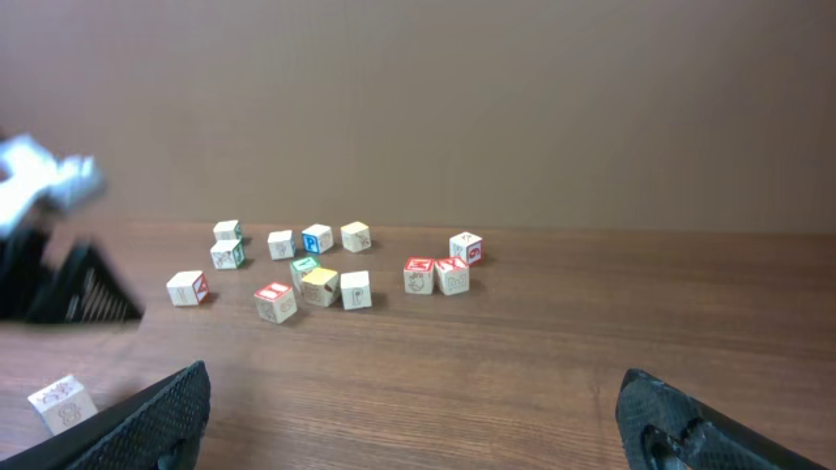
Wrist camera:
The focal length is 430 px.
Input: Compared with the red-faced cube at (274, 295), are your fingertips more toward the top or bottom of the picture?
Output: bottom
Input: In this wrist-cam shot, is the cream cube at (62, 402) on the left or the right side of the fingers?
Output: left
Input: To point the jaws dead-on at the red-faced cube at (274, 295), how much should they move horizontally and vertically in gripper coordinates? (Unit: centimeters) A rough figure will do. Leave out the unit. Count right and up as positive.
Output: [-15, -17]
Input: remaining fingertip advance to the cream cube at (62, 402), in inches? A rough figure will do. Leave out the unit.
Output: 7
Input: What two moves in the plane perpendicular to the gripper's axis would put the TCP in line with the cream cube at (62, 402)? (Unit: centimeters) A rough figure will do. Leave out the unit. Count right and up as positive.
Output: [-27, -18]
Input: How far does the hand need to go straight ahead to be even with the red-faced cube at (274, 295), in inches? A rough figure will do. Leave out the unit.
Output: 12
